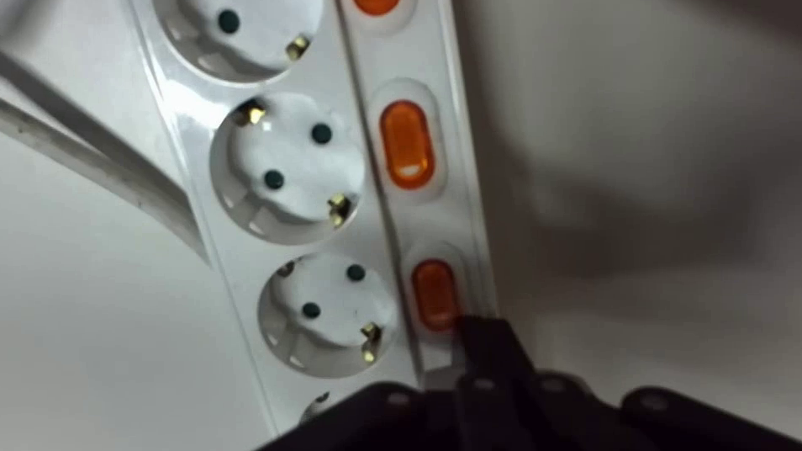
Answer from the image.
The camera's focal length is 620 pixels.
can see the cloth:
no
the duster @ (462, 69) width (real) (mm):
not in frame
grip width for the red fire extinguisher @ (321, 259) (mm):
red fire extinguisher not found
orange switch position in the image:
(436, 296)
